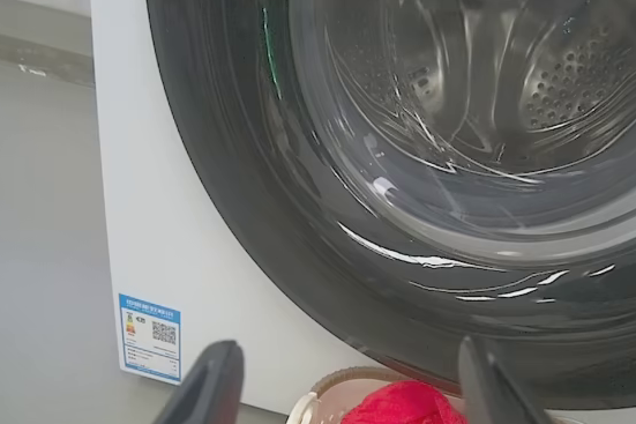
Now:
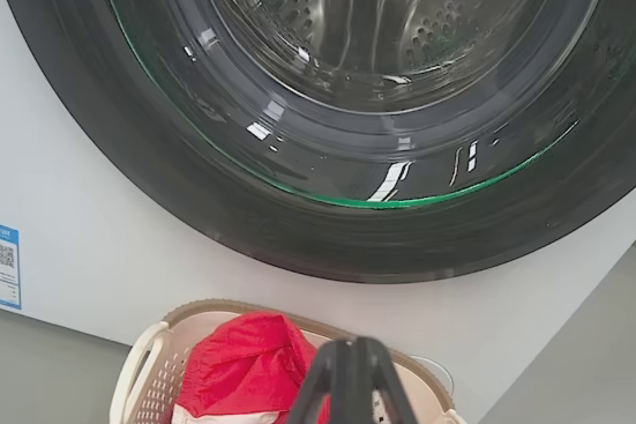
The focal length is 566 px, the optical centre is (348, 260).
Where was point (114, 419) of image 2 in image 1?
out of view
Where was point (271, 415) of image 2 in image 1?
out of view
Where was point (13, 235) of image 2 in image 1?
[176, 315]
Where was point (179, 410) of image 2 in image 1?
out of view
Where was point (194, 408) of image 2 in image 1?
out of view
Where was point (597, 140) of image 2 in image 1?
out of view
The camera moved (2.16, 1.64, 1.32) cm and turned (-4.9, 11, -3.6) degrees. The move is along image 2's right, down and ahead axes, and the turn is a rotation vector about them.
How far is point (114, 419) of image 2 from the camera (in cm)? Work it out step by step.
Match in image 1: out of view, so can't triangulate
Depth by eye ≈ 42.0 cm
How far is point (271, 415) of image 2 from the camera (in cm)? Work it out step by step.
Match in image 1: out of view, so can't triangulate
Depth by eye ≈ 45.0 cm
